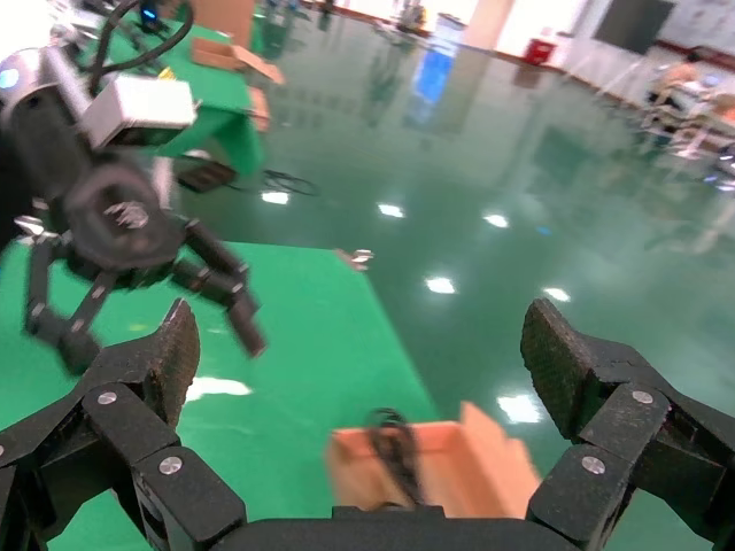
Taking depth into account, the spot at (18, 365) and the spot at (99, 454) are 74.7 cm apart.
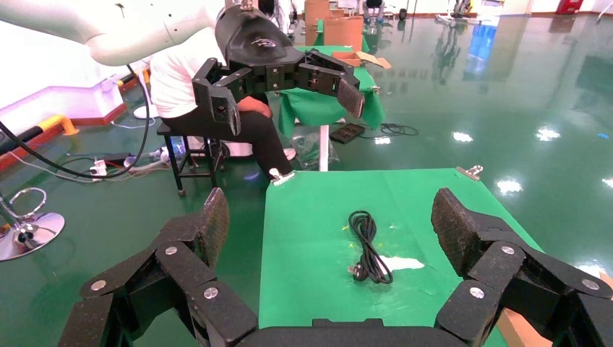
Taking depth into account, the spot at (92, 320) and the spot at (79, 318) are 0.4 cm apart.
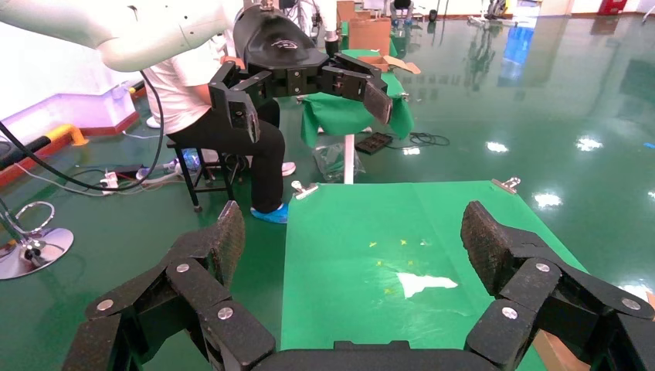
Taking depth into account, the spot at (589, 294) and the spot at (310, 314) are 66.3 cm apart.
